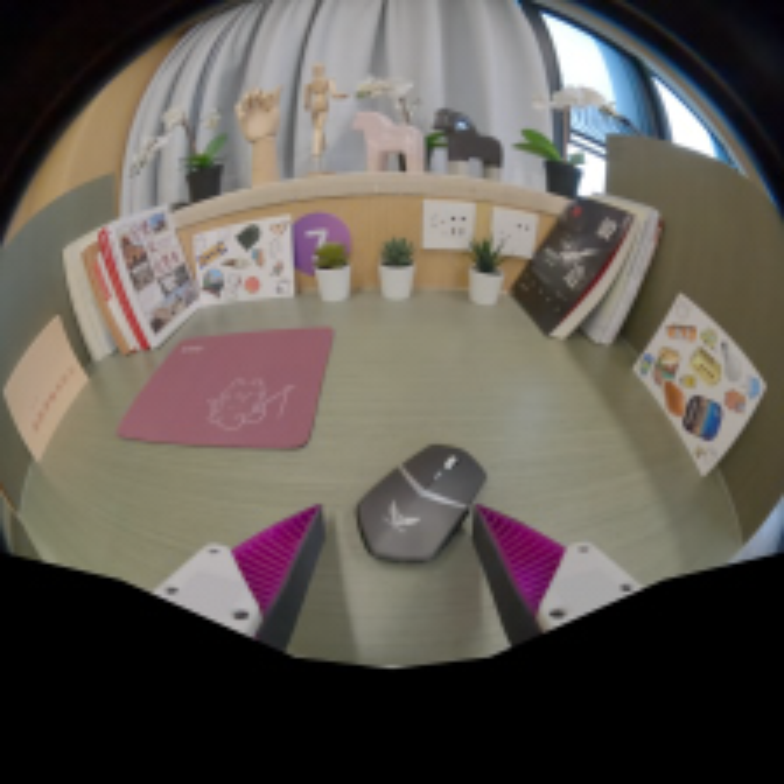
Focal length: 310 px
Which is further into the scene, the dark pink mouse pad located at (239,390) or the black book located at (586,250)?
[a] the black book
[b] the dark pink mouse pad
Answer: [a]
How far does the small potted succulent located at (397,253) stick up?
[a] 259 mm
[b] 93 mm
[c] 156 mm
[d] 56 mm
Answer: [b]
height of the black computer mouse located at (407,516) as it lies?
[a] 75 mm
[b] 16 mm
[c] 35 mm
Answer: [c]
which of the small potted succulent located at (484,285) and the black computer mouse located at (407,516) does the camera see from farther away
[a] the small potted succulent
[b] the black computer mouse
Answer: [a]
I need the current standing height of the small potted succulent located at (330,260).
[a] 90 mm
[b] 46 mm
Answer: [a]
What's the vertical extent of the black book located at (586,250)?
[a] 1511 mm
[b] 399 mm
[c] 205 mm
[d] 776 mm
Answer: [c]
